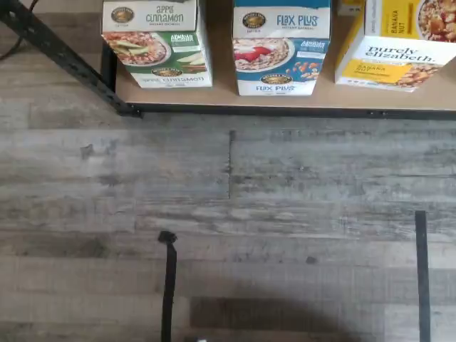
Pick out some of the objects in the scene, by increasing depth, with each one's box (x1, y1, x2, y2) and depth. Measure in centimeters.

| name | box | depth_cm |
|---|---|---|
| yellow cereal box | [336, 0, 456, 92] | 56.3 |
| blue oatmeal box | [232, 0, 331, 95] | 57.5 |
| green oatmeal box | [102, 0, 212, 88] | 58.3 |

